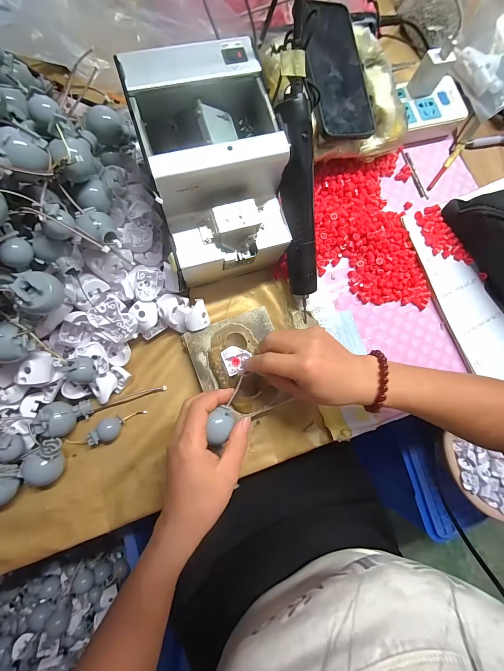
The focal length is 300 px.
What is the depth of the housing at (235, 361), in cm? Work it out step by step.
Edge pixels: (223, 364), (252, 353)
True span ~ 3.5 cm
Span in pixels = sqrt((252 - 223)**2 + (364 - 353)**2) = 31 px
Depth = focal length * true span / span in pixels = 300 * 3.5 / 31 = 33.9 cm
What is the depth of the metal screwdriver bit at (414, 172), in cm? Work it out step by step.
Edge pixels: (403, 150), (426, 199)
True span ~ 8.0 cm
Span in pixels = sqrt((426 - 403)**2 + (199 - 150)**2) = 54 px
Depth = focal length * true span / span in pixels = 300 * 8.0 / 54 = 44.4 cm
